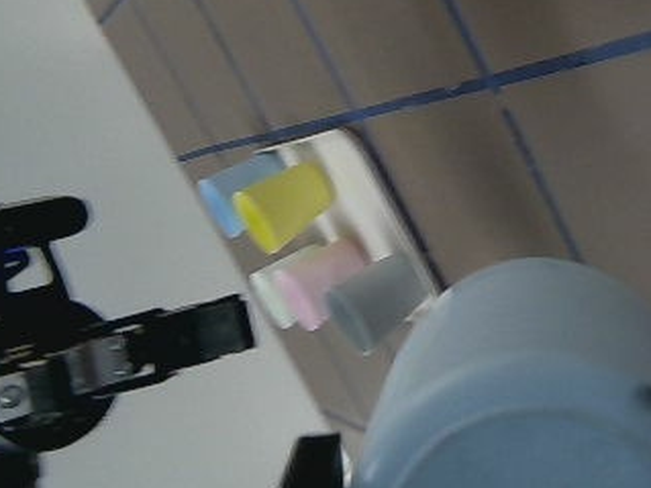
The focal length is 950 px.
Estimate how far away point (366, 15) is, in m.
0.77
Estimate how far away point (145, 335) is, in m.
0.42
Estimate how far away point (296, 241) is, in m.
1.20
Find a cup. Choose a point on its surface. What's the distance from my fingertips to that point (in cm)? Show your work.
Where the fingertips would meet: pixel (535, 476), depth ~ 16.0 cm
Cup: pixel (372, 303), depth ~ 90.0 cm
Ahead = object depth - fingertip depth = 90.0 - 16.0 = 74.0 cm
Right of the fingertips ~ -10.0 cm
Down from the fingertips ~ 10.2 cm
Straight-line distance = sqrt(ahead**2 + right**2 + down**2) = sqrt(74.0**2 + (-10.0)**2 + 10.2**2) = 75.4 cm
